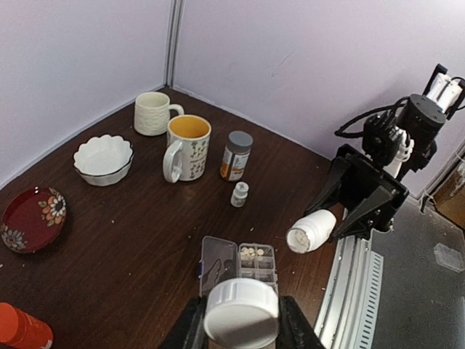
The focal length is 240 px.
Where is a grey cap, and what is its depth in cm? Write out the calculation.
Position in the image: (240, 141)
Opposite edges: (228, 139), (251, 143)
Size in the image = sqrt((251 - 228)^2 + (143 - 139)^2) = 23 px
True size: about 4.7 cm
Depth = focal length * true size / size in the image = 240 * 4.7 / 23 = 49.0 cm
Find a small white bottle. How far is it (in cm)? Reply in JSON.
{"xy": [241, 190], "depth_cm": 48.2}
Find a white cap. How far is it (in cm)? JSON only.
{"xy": [243, 308], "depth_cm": 7.5}
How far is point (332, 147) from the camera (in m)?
0.755
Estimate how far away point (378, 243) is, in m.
0.522
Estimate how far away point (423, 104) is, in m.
0.235
